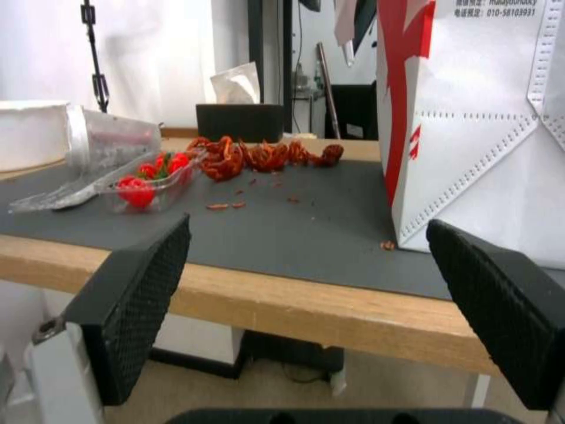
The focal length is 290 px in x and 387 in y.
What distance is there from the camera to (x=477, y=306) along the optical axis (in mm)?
92

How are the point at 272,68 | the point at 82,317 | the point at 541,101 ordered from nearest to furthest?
the point at 82,317 → the point at 541,101 → the point at 272,68

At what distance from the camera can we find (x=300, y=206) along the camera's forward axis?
0.40m

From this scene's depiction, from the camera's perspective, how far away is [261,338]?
1.27 m

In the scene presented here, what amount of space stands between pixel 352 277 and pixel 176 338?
1.15 meters

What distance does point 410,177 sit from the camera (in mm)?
276

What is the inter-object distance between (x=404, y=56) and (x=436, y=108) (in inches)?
2.33

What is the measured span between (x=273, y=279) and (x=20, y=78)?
131.7 cm

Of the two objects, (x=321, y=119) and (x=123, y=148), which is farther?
(x=321, y=119)

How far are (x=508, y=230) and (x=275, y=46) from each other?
1198 mm

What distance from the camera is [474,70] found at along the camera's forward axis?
0.799ft

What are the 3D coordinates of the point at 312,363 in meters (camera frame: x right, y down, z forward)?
(0.124, 0.473, 1.197)

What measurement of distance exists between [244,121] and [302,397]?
820mm

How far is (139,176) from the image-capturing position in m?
0.45

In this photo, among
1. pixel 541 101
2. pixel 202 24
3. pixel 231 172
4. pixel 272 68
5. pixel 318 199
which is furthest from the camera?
pixel 272 68

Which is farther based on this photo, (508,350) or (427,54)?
(427,54)

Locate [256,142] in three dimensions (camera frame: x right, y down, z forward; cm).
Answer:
(-7.5, -14.9, 80.9)

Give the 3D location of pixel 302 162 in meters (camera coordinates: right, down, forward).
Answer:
(0.042, -0.079, 0.597)

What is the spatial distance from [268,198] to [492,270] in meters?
0.35

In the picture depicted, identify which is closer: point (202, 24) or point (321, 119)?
point (202, 24)

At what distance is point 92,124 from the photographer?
520 mm

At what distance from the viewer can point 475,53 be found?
241 mm

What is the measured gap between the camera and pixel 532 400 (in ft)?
0.24
